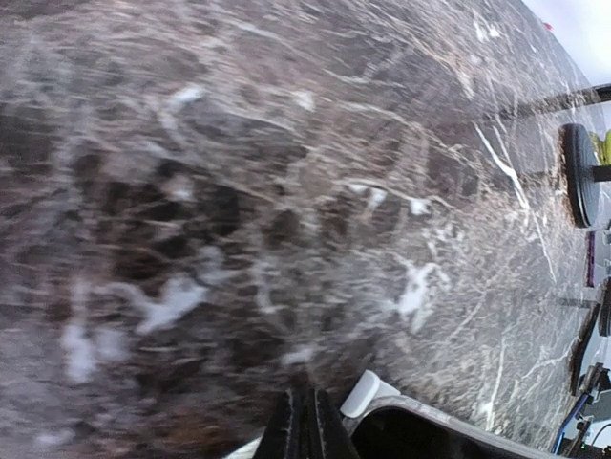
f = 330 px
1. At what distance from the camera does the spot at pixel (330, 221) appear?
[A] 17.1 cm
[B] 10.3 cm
B
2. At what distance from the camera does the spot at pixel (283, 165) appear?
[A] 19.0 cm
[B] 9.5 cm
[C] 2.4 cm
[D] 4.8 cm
B
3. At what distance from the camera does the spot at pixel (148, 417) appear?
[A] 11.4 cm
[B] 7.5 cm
B
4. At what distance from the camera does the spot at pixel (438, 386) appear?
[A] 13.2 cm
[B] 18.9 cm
A
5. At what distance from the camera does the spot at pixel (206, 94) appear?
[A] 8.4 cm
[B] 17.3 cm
A
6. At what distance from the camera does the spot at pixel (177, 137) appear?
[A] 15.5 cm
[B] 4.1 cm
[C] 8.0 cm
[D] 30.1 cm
C
